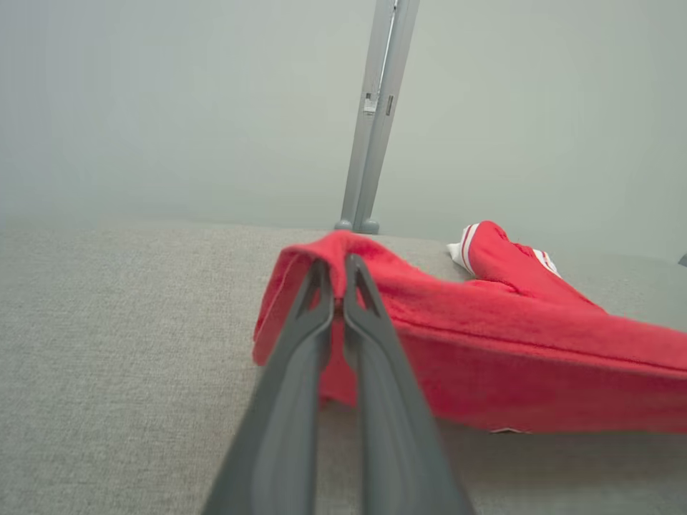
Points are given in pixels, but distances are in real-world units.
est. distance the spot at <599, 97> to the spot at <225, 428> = 89.0 cm
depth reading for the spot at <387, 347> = 7.4 cm
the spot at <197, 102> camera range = 59.3 cm
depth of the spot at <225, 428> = 19.9 cm
